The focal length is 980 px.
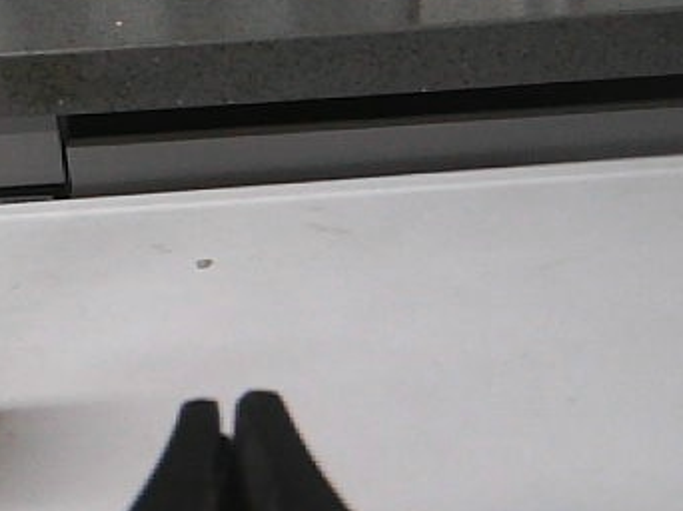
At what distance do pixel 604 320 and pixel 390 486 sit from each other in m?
0.151

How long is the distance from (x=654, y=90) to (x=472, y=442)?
0.324m

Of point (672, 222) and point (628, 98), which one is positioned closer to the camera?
point (672, 222)

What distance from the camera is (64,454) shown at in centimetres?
39.2

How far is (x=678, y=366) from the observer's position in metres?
0.444

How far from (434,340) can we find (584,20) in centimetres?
22.7

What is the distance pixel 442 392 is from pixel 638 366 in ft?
0.281

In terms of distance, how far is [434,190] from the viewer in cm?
59.6

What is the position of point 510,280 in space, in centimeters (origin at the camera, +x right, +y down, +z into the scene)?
(8.4, 1.2, 50.8)

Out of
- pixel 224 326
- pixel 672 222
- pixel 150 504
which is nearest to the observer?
pixel 150 504

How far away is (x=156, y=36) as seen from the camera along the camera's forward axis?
561mm

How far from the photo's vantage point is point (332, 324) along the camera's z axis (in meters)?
0.473

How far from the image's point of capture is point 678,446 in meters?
0.400

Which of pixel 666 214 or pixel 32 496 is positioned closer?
pixel 32 496

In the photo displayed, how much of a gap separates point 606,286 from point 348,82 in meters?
0.183

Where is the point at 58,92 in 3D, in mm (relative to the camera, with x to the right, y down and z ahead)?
(-163, -94, 551)

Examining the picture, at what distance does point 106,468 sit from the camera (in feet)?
1.262

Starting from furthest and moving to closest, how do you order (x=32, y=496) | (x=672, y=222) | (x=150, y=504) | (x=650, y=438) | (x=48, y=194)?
1. (x=48, y=194)
2. (x=672, y=222)
3. (x=650, y=438)
4. (x=32, y=496)
5. (x=150, y=504)

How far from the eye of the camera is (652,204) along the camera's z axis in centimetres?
57.8

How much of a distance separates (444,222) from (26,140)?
254mm

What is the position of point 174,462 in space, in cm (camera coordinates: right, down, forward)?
(-1.6, 2.0, 9.5)

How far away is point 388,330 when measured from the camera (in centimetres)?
46.9
